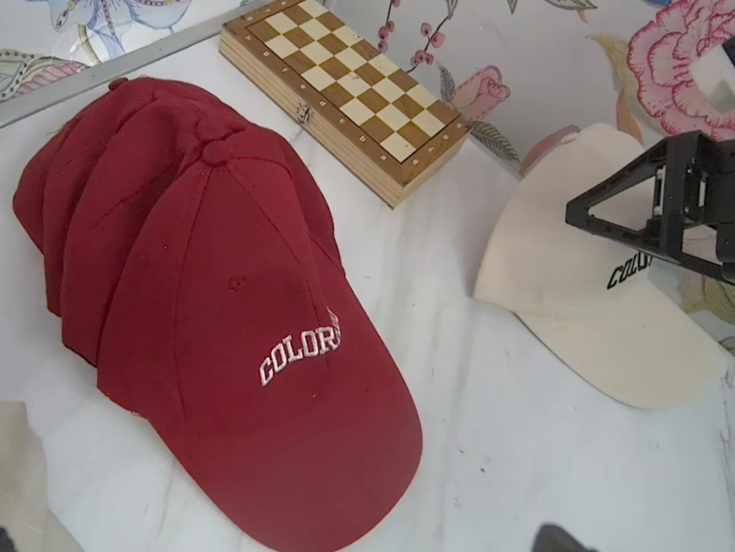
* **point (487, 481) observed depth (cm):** 39
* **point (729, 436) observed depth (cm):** 49
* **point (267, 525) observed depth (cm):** 31
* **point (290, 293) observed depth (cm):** 27
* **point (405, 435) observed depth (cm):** 36
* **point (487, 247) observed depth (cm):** 51
